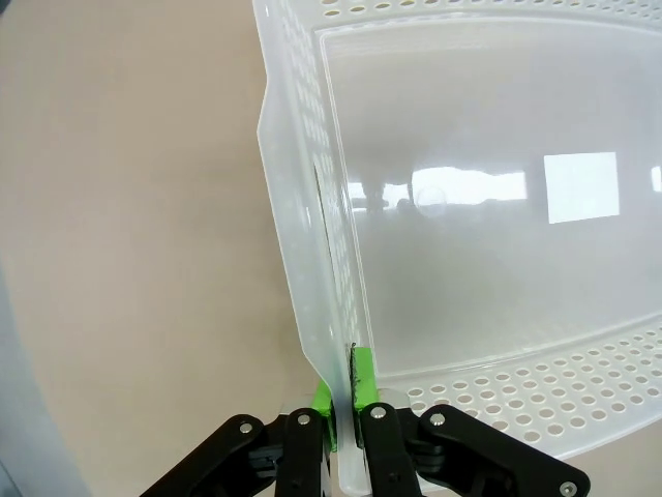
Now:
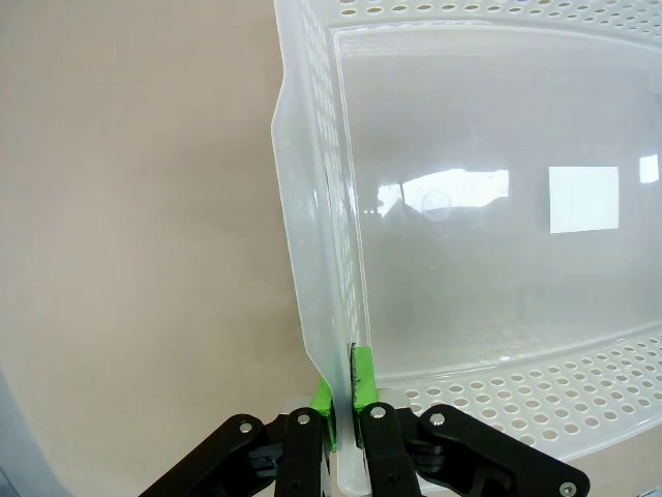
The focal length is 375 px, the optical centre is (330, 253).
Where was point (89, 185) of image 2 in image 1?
[168, 189]
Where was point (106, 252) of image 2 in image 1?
[186, 262]
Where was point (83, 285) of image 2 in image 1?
[153, 298]
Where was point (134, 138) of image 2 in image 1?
[229, 140]
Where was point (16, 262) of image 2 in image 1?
[65, 270]
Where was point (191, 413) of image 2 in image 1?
hidden
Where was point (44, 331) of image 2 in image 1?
[98, 346]
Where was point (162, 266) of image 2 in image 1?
[257, 280]
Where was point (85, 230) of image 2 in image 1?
[160, 238]
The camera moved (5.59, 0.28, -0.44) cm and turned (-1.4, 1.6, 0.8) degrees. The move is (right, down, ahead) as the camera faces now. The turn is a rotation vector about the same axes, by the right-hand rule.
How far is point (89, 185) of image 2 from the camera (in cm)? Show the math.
Same point in image 1: (168, 189)
Lens distortion: too large to triangulate
Depth by eye ~ 21.1 cm
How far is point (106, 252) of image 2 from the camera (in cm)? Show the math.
Same point in image 1: (186, 262)
Lens distortion: too large to triangulate
Depth by eye ~ 22.0 cm
